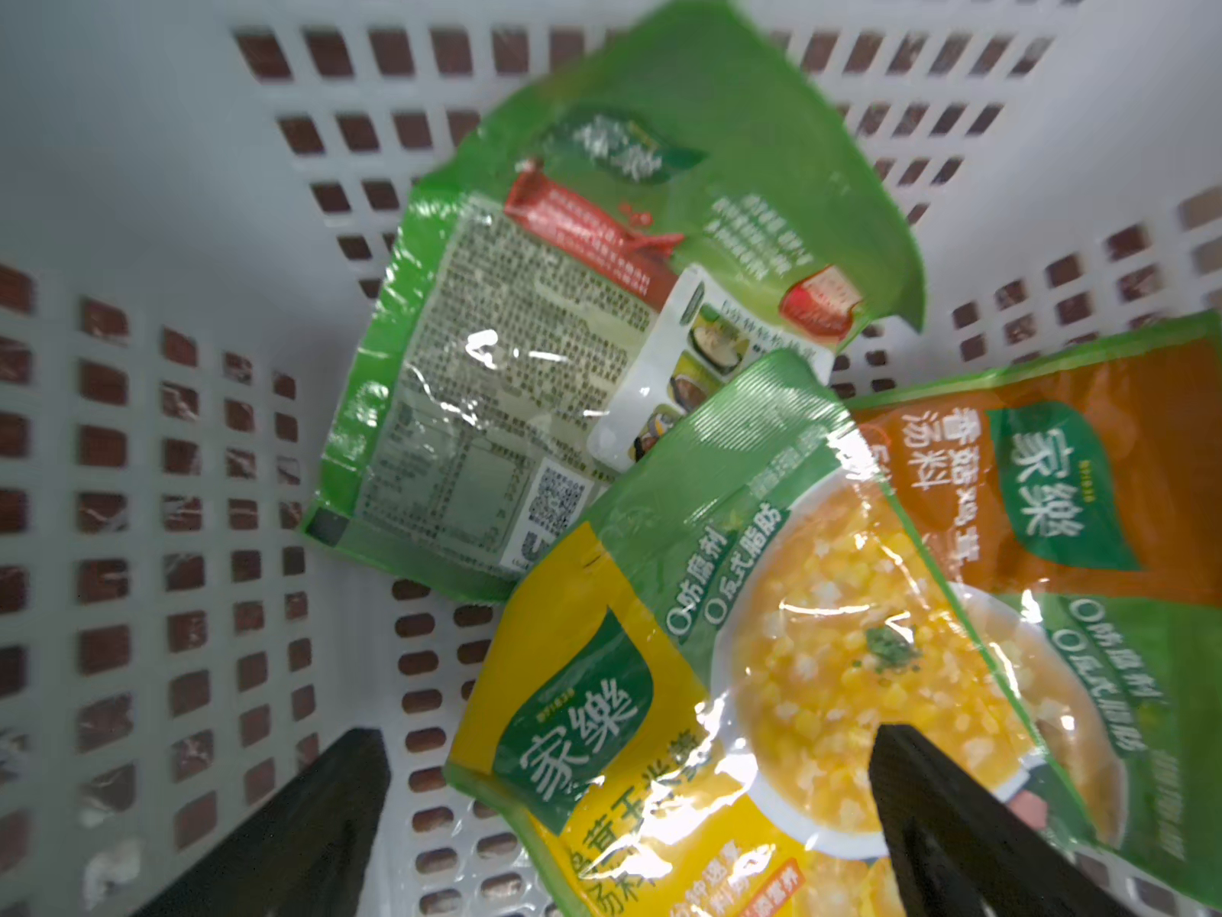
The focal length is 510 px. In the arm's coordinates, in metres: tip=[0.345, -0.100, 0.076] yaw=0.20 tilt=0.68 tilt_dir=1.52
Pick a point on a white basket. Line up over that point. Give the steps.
White basket: at (94, 239)
Spot straight below the gripper: (607, 710)
Error right in the picture: about -0.094 m
Error up in the picture: about 0.082 m
Picture right, in the arm's axes = (cos(yaw), sin(yaw)) = (cos(0.20), sin(0.20)) = (0.980, 0.199)
Picture up, in the arm's axes = (-sin(yaw), cos(yaw)) = (-0.199, 0.980)
Move = error right * picture right + error up * picture up = -0.094 * (0.980, 0.199) + 0.082 * (-0.199, 0.980) = (-0.108, 0.062) m
Target = tip + move = (0.345, -0.100) + (-0.108, 0.062) = (0.237, -0.038) m
Distance to move = sqrt((-0.108)^2 + 0.062^2) = 0.125 m
Lined up to begin with (within 0.02 m)? 0.125 >= 0.02, so no
